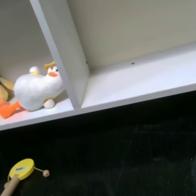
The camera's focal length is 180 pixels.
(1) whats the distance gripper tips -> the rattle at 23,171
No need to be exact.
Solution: 29 centimeters
